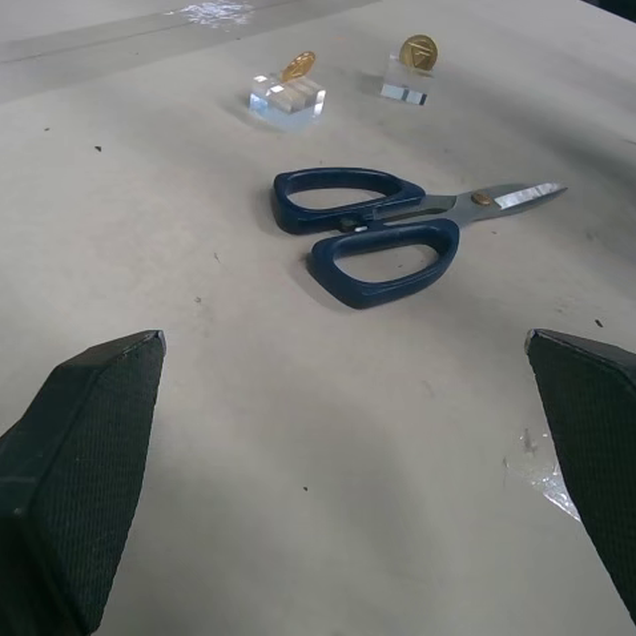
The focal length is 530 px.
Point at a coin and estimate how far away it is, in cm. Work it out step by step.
Location: (418, 53)
Edges: (402, 46), (437, 56)
Span in the image = √((437 − 402)² + (56 − 46)²) = 36 px
True span ≈ 2.1 cm
Distance = focal length × true span ÷ span in the image = 530 × 2.1 ÷ 36 = 30.9 cm
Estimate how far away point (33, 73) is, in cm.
25.6
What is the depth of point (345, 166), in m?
0.249
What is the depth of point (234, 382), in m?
0.157
